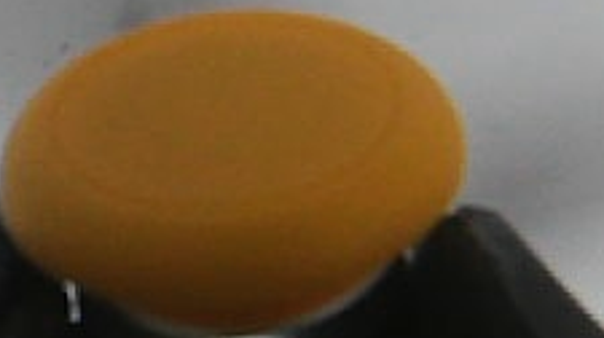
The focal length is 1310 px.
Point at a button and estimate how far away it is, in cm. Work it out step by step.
Pixel: (224, 170)
Opposite edges: (4, 171), (463, 171)
Size in pixels = 463 − 4 = 459 px
True size ≈ 3.9 cm
Distance = focal length × true size / size in pixels = 1310 × 3.9 / 459 = 11.1 cm
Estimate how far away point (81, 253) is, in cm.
10.3
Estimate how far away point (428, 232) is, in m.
0.111
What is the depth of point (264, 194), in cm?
10.3
